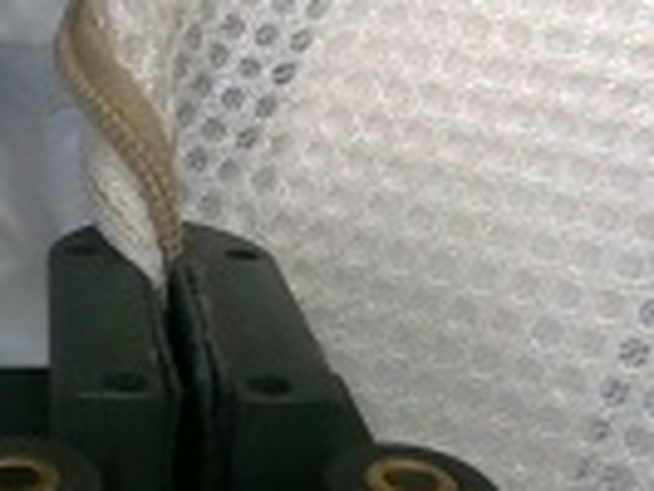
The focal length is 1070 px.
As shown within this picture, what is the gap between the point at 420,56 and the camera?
17.3 cm

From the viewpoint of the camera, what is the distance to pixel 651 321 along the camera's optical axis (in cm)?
16.6

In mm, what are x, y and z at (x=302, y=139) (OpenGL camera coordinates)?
(-4, 16, -166)

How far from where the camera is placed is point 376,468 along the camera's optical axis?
77mm

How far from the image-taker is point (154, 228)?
0.389ft

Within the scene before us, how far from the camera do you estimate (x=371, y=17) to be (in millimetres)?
173

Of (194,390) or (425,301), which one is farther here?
(425,301)

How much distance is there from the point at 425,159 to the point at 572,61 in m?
0.028

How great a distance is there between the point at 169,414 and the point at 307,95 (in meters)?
0.093

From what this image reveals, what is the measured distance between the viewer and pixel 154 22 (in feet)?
0.476

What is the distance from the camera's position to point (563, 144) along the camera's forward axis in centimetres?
17.2

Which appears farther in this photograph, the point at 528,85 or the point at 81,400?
the point at 528,85

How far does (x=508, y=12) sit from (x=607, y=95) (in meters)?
0.019

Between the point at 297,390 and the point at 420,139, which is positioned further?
the point at 420,139

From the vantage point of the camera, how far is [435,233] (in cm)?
16.5

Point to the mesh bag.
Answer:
[617, 179]

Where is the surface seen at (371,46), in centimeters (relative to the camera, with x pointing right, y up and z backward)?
(0.6, 3.1, -17.2)

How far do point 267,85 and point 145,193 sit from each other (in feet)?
0.170
